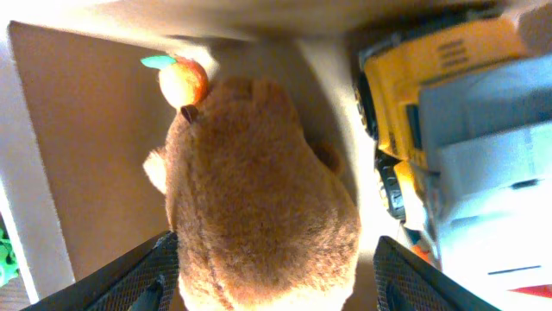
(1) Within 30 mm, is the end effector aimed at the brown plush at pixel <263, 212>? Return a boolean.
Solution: True
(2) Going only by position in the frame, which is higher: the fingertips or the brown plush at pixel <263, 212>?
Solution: The brown plush at pixel <263, 212>
